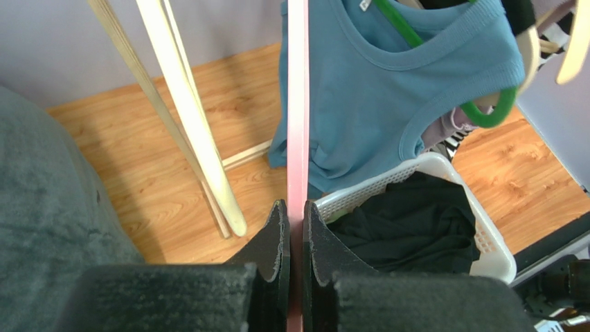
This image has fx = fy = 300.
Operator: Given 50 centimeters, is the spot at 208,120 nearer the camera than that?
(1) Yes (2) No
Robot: 2
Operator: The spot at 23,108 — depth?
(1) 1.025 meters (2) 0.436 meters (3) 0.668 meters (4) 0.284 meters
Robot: 2
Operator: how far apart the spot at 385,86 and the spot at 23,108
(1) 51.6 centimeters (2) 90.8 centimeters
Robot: 1
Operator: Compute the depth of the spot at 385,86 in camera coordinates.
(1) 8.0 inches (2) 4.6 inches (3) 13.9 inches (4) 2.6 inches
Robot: 3
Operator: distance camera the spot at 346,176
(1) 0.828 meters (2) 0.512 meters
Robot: 2
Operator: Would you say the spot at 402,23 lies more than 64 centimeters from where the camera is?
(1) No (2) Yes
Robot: 1
